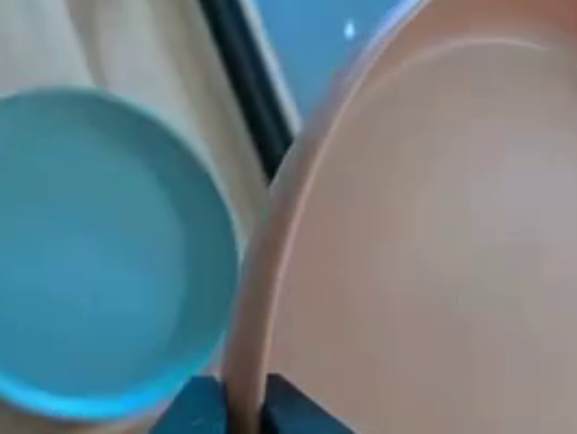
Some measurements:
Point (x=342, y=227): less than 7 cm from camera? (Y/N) N.
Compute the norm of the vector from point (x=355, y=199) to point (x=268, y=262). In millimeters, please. Approx. 35 mm.
